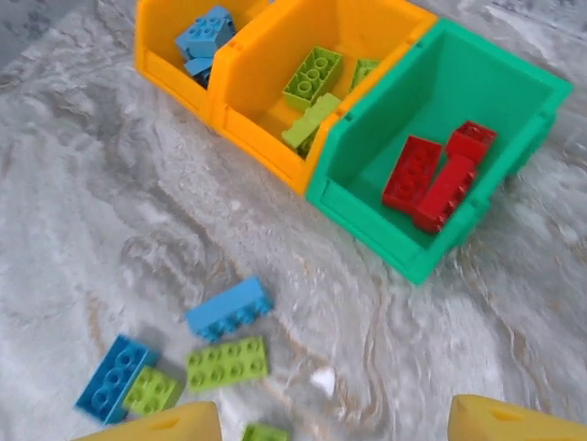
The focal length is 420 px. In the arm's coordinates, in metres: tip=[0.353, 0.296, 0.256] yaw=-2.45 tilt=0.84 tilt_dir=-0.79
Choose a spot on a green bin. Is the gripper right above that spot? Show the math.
Green bin: at (361, 228)
Where the gripper would land: (366, 427)
Error right in the picture ≈ 0.005 m
Error up in the picture ≈ 0.146 m
Picture right, in the arm's axes = (cos(yaw), sin(yaw)) = (cos(-2.45), sin(-2.45)) = (-0.770, -0.638)
Picture up, in the arm's axes = (-sin(yaw), cos(yaw)) = (0.638, -0.770)
Move = error right · picture right + error up · picture up = 0.005 · (-0.770, -0.638) + 0.146 · (0.638, -0.770) = (0.089, -0.116) m
Target = tip + move = (0.353, 0.296) + (0.089, -0.116) = (0.442, 0.180) m
Length of the move = √(0.089² + (-0.116)²) = 0.146 m
Lined up (within 0.02 m)? 0.146 ≥ 0.02, so no
